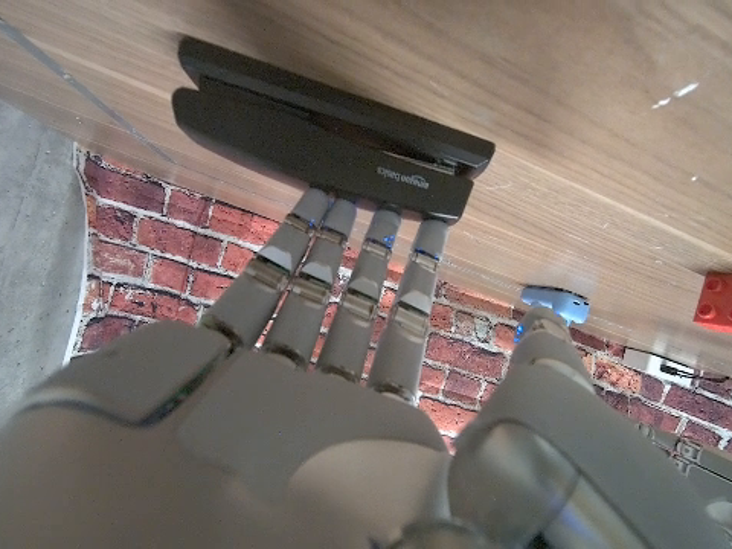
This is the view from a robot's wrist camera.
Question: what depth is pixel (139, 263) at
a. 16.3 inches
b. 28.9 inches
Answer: b

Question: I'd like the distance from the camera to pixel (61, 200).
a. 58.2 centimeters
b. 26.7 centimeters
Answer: a

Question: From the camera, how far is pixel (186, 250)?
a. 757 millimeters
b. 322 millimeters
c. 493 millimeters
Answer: a

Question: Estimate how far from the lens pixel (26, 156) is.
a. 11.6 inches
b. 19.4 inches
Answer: b

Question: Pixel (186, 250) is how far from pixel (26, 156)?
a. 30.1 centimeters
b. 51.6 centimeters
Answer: a

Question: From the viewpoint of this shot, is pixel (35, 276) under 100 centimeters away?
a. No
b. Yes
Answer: b

